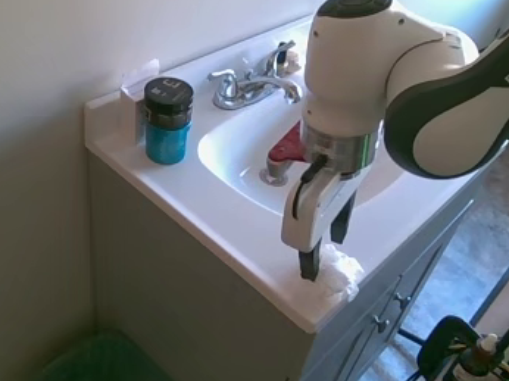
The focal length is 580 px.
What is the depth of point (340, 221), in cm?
76.9
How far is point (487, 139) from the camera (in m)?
0.481
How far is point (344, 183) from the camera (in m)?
0.669
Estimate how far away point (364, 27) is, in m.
0.528
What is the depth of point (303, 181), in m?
0.591
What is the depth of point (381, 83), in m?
0.566
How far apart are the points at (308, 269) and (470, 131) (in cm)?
30.2
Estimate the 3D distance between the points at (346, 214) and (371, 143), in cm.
16.7
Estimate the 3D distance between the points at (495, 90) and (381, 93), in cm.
12.9
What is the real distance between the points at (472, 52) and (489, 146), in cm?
11.1
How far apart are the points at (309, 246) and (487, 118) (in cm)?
23.4
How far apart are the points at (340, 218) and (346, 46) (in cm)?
29.0
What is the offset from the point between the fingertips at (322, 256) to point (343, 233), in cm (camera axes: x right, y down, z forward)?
3.0, -3.0, 1.2
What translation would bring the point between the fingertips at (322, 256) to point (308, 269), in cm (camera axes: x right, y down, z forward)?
-2.6, 1.1, -4.8
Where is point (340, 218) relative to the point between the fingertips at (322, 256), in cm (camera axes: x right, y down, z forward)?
2.4, -5.1, 0.0
